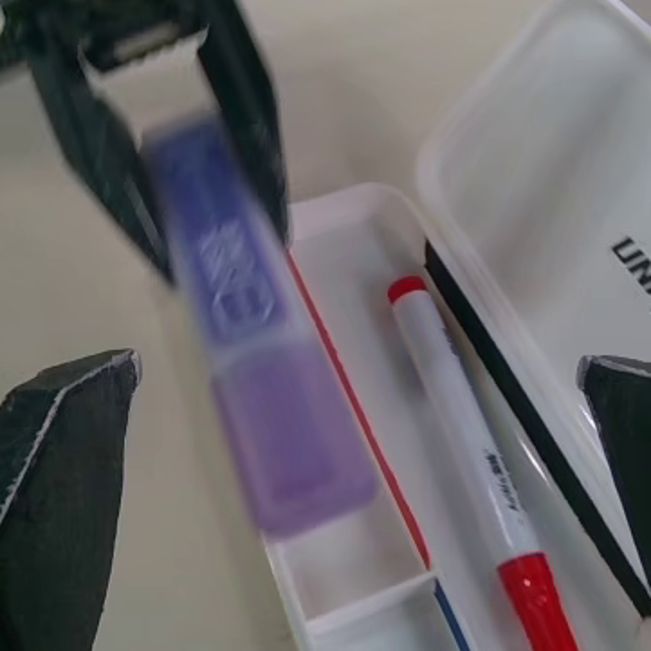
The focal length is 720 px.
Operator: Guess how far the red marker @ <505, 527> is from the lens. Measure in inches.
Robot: 7.7 in
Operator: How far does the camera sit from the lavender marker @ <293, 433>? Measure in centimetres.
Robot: 15.0 cm
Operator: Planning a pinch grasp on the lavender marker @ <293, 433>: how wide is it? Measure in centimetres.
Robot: 2.4 cm
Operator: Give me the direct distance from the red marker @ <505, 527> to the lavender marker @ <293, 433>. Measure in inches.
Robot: 3.2 in
